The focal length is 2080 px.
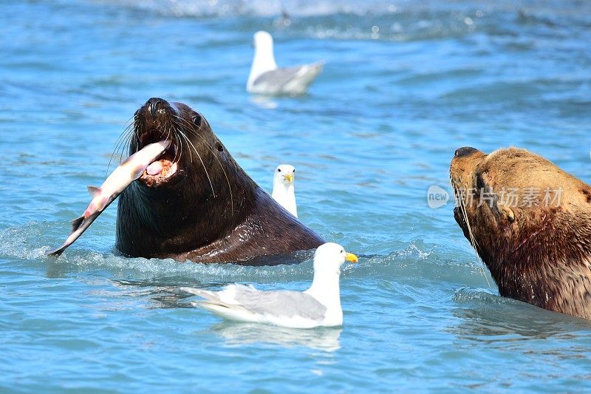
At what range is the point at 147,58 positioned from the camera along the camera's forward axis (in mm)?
36156

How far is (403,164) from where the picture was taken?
23.6 m

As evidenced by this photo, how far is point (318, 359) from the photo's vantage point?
10.5 metres

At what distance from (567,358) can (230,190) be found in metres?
3.71

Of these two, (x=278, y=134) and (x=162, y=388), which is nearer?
(x=162, y=388)

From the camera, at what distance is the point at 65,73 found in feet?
108

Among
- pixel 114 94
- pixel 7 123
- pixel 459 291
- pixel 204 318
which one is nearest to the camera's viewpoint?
pixel 204 318

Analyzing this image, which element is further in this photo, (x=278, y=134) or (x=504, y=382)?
(x=278, y=134)

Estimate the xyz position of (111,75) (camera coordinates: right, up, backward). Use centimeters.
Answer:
(-292, 193, -3303)

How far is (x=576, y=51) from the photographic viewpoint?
37.2m

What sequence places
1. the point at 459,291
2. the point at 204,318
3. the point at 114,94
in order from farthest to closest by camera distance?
the point at 114,94, the point at 459,291, the point at 204,318

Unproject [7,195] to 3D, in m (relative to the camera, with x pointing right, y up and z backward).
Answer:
(-2.59, 0.01, -18.69)

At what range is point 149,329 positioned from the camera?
11211mm

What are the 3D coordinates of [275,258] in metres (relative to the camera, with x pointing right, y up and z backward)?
(-0.13, -0.42, -14.21)

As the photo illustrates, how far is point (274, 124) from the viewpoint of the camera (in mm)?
27422

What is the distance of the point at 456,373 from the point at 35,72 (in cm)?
2277

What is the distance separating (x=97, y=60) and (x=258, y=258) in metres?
21.6

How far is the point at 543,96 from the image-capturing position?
3142 cm

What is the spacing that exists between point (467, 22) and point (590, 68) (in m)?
9.10

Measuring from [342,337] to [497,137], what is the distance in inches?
591

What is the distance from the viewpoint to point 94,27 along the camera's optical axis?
137ft

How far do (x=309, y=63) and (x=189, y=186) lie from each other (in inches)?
930

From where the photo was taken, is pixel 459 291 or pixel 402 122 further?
pixel 402 122
